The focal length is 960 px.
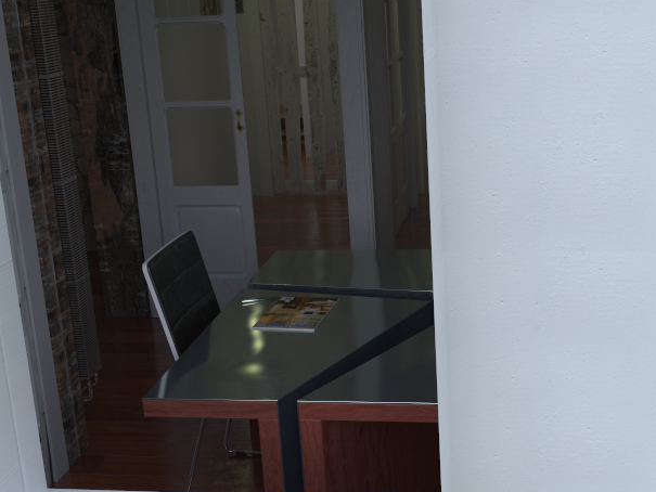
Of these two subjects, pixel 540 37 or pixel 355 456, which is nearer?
pixel 540 37

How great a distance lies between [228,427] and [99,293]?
2.37 metres

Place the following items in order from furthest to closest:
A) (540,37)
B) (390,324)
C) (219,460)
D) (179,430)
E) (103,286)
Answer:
(103,286), (179,430), (219,460), (390,324), (540,37)

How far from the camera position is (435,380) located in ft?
9.08

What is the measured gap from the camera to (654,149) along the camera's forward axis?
1799mm

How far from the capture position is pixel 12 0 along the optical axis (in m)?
3.42

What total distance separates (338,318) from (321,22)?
6.68m

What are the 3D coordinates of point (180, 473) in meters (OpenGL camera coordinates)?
(-0.55, -0.86, -3.73)

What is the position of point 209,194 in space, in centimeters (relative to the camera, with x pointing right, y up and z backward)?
(-62, 27, -514)

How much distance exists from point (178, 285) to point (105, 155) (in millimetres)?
2051

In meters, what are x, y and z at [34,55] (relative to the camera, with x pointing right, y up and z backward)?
(-1.06, 0.69, -3.56)

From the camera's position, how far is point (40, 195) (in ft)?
11.9

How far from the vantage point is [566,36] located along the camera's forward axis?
177 cm

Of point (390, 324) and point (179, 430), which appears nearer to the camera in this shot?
point (390, 324)

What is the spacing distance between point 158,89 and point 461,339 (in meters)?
3.40

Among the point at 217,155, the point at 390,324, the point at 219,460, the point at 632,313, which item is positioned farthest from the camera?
the point at 217,155

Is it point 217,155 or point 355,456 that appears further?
point 217,155

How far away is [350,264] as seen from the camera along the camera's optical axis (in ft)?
12.8

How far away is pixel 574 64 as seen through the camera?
5.86 feet

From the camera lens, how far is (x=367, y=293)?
3.60 m

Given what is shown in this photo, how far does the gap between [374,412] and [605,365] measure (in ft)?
2.88

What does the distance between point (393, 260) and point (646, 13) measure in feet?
7.38

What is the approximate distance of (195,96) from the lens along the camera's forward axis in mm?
5017
